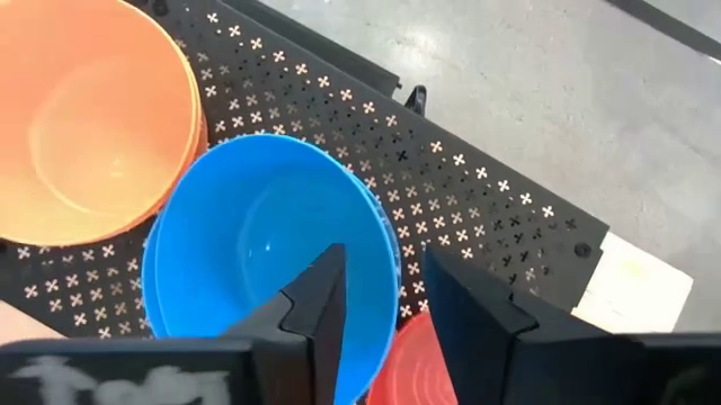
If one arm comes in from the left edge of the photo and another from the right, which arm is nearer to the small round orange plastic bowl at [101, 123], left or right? Left.
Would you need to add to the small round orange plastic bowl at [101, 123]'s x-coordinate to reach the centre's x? Yes.
